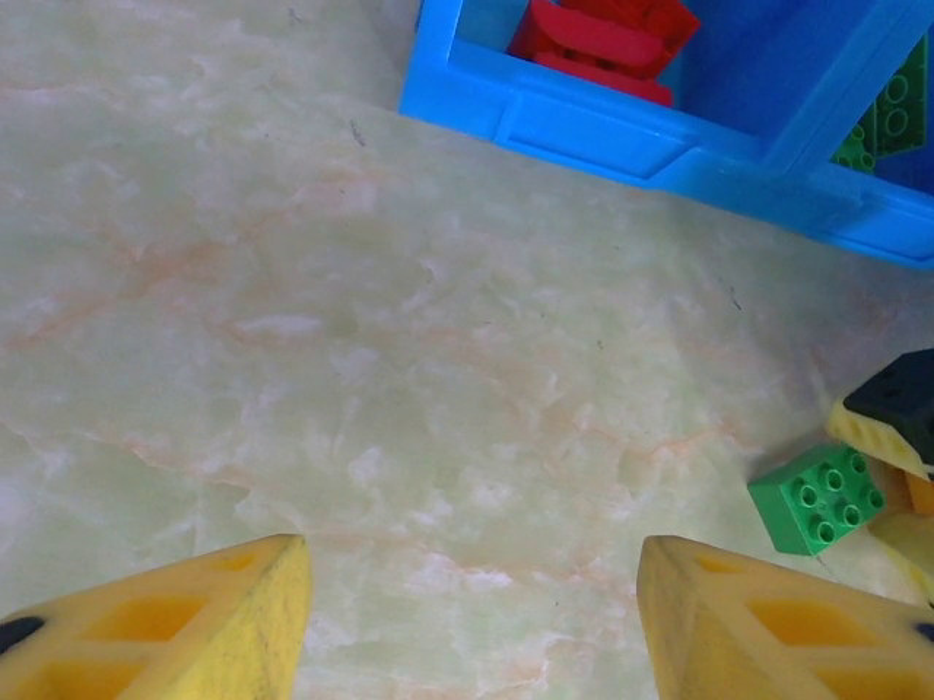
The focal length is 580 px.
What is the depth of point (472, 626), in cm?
21.0
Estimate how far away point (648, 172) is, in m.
0.239
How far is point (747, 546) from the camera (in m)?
0.248
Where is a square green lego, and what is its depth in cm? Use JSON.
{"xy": [812, 502], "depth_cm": 23.8}
